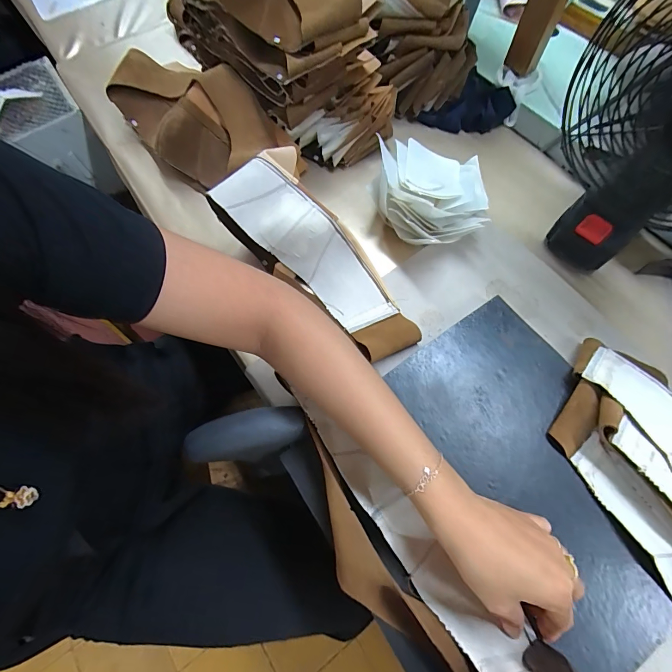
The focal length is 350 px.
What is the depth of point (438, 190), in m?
0.409
